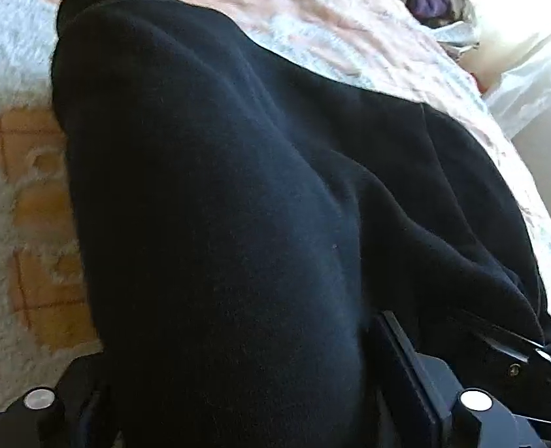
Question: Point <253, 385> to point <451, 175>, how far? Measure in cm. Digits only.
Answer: 14.9

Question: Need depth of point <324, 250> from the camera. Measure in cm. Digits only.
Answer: 10.9

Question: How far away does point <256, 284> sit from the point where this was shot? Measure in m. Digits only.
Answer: 0.086

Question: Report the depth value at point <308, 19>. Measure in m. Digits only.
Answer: 0.340

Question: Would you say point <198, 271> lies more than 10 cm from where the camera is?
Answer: No.

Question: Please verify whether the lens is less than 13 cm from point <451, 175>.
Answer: No.

